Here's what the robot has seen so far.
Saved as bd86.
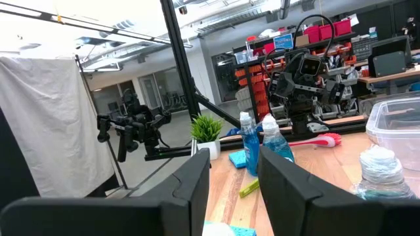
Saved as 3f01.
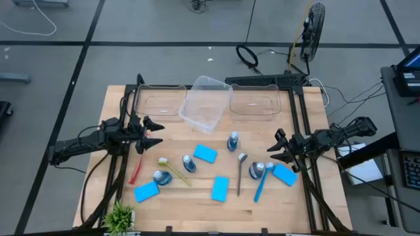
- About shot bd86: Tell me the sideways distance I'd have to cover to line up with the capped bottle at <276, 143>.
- right by 5 in
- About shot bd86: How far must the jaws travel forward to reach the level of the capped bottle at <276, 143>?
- about 11 in
